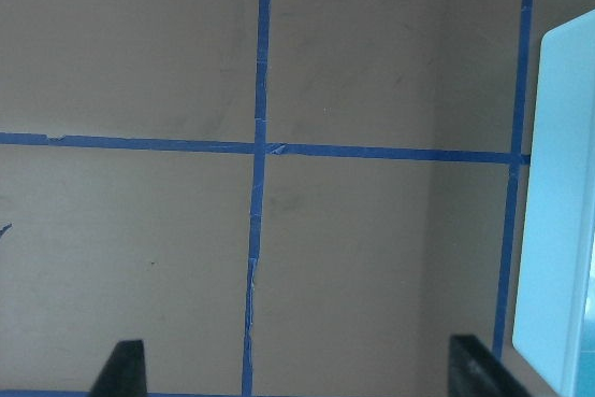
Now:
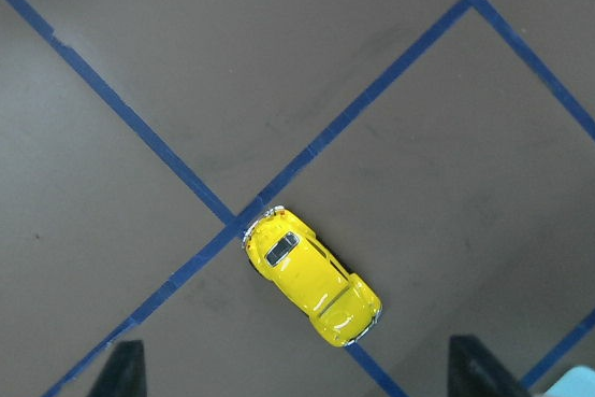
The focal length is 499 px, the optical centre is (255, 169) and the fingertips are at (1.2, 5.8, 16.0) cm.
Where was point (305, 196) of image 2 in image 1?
[283, 91]
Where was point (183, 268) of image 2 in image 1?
[252, 202]
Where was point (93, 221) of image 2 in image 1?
[175, 223]
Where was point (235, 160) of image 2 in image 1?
[223, 110]
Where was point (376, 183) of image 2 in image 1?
[318, 43]
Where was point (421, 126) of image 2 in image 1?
out of view
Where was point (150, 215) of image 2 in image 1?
[204, 189]
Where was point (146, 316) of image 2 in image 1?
[258, 249]
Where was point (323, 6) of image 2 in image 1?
out of view
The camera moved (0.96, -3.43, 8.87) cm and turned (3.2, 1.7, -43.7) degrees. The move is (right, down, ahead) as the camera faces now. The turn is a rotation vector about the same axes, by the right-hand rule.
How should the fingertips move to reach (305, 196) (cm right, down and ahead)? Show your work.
Same point in image 1: (283, 91)
Lens distortion: small
With the camera's turn undone = (283, 91) rotated by (-3.2, -1.7, 43.7) degrees = (305, 152)
Disparity in y = 152 - 196 = -44 px
Pixels from centre = 152 - 169 = -17 px
Depth = (focal length × move down - pixels from centre × move ahead) / disparity = (499 × (-3.43) - (-17) × 8.87) / (-44) = (-1711.57 - (-150.79)) / (-44) = -1560.78 / (-44) = 35.5 cm
Right of the camera = (x - centre x) × depth / focal length = (305 - 255) × 35.5 / 499 = 3.6 cm
Down from the camera = (y - centre y) × depth / focal length = (196 - 169) × 35.5 / 499 = 1.9 cm
Offset = (right, down, depth) - fingertips = (3.6, 1.9, 35.5) - (1.2, 5.8, 16.0) = (2.4, -3.9, 19.5) cm
Would closing now pinch that exact spot? no
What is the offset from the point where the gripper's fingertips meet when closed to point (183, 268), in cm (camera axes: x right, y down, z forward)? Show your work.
Same point in image 1: (252, 202)
Lens distortion: small
With the camera's turn undone = (252, 202) rotated by (-3.2, -1.7, 43.7) degrees = (206, 211)
Disparity in y = 211 - 268 = -57 px
Pixels from centre = 211 - 169 = 42 px
Depth = (focal length × move down - pixels from centre × move ahead) / disparity = (499 × (-3.43) - 42 × 8.87) / (-57) = (-1711.57 - 372.54) / (-57) = -2084.11 / (-57) = 36.6 cm
Right of the camera = (x - centre x) × depth / focal length = (183 - 255) × 36.6 / 499 = -5.3 cm
Down from the camera = (y - centre y) × depth / focal length = (268 - 169) × 36.6 / 499 = 7.3 cm
Offset = (right, down, depth) - fingertips = (-5.3, 7.3, 36.6) - (1.2, 5.8, 16.0) = (-6.5, 1.5, 20.6) cm
Would closing now pinch that exact spot? no
